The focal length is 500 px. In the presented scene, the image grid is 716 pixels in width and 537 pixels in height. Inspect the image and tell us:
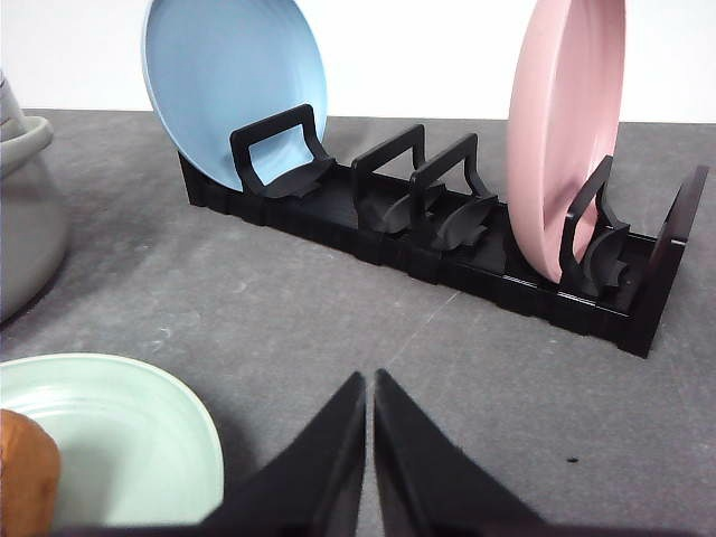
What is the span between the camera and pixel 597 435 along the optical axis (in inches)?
10.02

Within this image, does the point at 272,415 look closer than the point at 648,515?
No

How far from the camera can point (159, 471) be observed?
0.774ft

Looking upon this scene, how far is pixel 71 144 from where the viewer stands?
63.6 cm

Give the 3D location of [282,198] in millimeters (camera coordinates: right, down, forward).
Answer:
(-77, -62, 459)

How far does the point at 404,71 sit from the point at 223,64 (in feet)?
0.958

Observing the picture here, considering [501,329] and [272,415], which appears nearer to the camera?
[272,415]

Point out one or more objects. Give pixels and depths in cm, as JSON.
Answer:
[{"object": "blue plate", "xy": [229, 83], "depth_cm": 46.3}, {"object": "black dish rack", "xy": [449, 229], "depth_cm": 38.3}, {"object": "pink dish", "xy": [566, 134], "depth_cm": 37.0}]

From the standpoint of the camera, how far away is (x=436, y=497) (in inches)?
2.85

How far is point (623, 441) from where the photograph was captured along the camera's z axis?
0.252 metres

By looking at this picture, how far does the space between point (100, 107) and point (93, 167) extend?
261 millimetres

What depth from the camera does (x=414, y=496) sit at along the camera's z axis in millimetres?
73

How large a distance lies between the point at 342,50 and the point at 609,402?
0.560m

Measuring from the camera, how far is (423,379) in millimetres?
288

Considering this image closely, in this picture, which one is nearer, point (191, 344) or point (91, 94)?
point (191, 344)

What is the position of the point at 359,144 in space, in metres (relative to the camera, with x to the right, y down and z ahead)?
(-0.010, -0.148, 0.614)

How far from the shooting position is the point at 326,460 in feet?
0.271

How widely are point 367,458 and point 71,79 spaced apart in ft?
2.532
